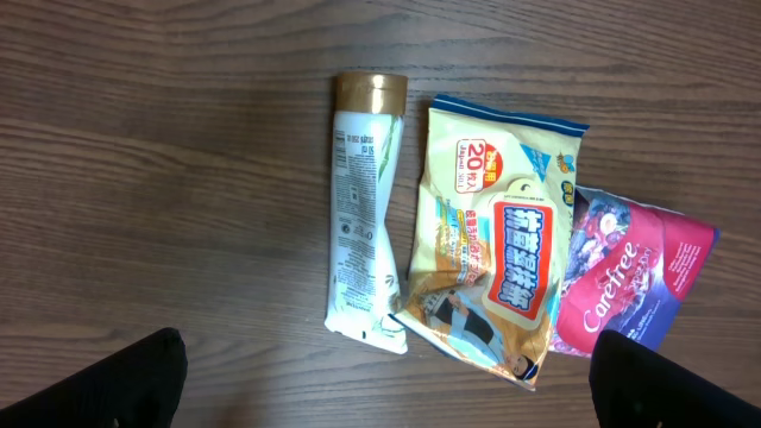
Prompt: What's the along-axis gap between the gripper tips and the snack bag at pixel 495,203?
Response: 7.3 inches

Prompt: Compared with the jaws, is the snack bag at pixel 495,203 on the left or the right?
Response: right

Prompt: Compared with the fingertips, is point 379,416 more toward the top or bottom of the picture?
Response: bottom

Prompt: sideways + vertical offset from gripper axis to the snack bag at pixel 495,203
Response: 3.3 inches to the right, 1.8 inches down

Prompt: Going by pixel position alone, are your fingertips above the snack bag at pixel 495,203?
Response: no

